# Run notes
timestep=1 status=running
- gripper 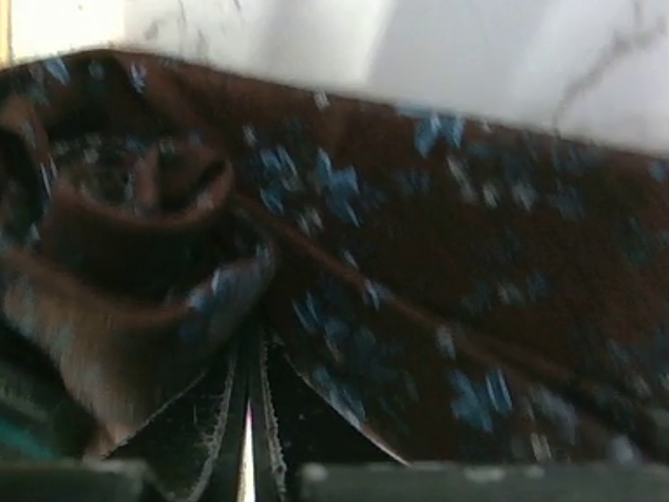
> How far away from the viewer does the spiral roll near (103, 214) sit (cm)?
10.2 centimetres.
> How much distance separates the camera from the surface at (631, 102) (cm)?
9.0 centimetres.
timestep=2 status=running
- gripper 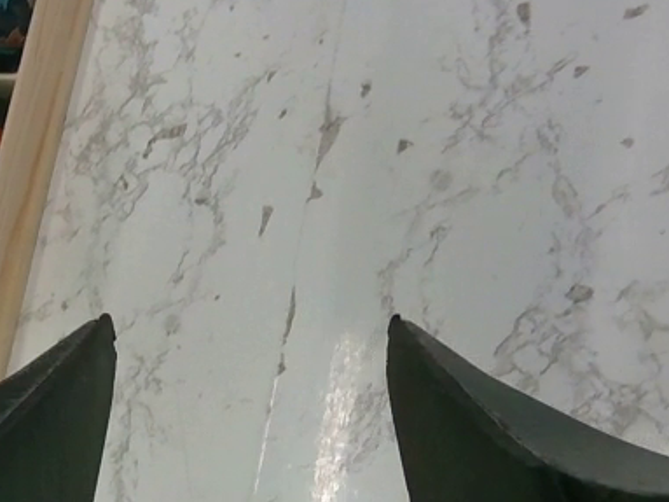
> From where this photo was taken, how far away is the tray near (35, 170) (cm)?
48.9 centimetres.
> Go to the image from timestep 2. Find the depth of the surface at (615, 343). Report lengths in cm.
35.6 centimetres.
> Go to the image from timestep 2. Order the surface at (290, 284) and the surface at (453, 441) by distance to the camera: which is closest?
The surface at (453, 441).
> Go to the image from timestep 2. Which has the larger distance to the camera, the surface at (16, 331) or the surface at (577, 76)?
The surface at (16, 331).
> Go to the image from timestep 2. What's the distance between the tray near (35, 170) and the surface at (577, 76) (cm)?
37.1 centimetres.
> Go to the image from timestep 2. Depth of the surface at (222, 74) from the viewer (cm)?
46.6 centimetres.
